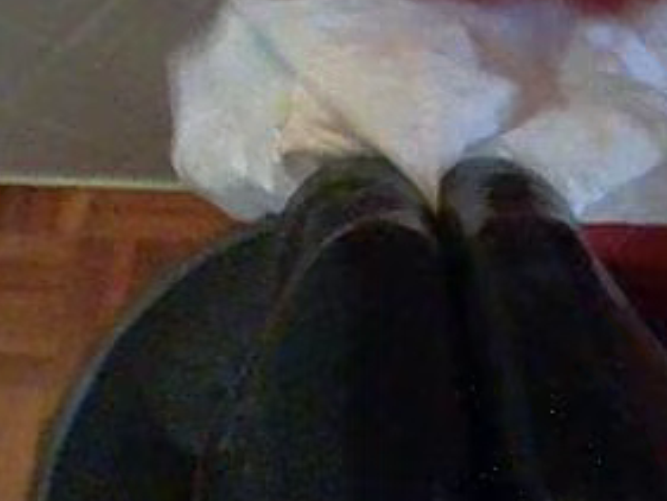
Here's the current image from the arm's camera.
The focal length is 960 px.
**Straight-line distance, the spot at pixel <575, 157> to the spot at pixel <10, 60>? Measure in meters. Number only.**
0.532

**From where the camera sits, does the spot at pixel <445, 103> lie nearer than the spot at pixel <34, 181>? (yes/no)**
Yes.

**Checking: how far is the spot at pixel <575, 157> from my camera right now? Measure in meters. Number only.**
0.111

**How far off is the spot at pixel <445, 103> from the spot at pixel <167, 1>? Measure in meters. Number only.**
0.435

